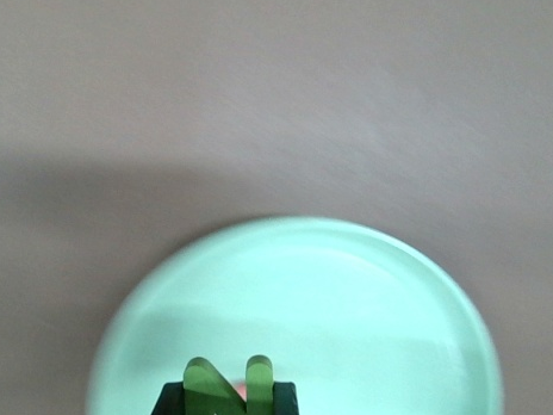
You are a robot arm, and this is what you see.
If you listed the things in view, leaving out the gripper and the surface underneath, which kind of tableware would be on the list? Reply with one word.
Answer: Plate
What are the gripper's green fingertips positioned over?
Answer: The green fingertips are over the pale mint green plate.
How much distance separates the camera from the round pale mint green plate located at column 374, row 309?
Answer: The depth is 9.3in.
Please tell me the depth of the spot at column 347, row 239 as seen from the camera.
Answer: It's roughly 8.6in from the lens.
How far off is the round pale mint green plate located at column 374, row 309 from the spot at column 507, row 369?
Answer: approx 3.4in
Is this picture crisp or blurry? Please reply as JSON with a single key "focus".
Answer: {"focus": "blurry"}
